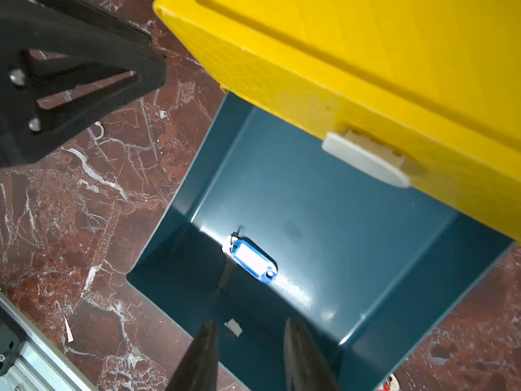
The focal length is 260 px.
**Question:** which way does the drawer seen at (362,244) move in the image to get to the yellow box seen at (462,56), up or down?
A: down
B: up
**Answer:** B

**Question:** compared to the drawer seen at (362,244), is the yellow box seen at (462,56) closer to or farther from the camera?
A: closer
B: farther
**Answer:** A

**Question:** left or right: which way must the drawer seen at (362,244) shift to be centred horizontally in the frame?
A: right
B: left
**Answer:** B

